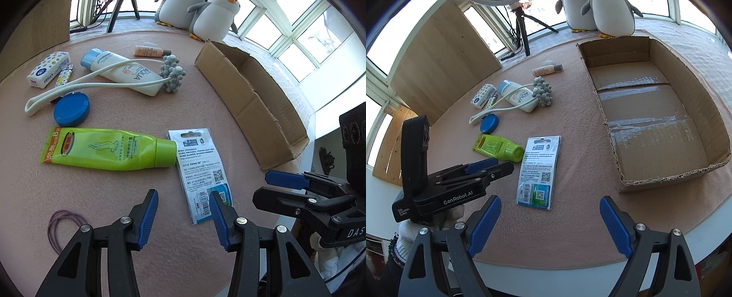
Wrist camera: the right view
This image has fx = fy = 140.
1. What's the z-distance of the spot at [481, 233] from the camera? Give it in millimeters. A rough figure will do. Answer in JSON.
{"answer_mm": 73}
2. depth from camera for the spot at [506, 231]
Give it in millimeters. A rough figure will do. Answer in JSON.
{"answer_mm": 196}
3. Tell me the distance from the viewpoint to the empty cardboard box located at [670, 180]. Give it in millimeters. A rough figure will do. Answer in JSON.
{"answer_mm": 85}
4. Depth check: is the spot at [610, 171] in front of the spot at [559, 136] from the camera's point of view? Answer in JSON.
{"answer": true}
5. In this picture, how far from the camera is the spot at [490, 168]? Give it in millimeters. A rough figure will do. Answer in JSON.
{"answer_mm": 173}
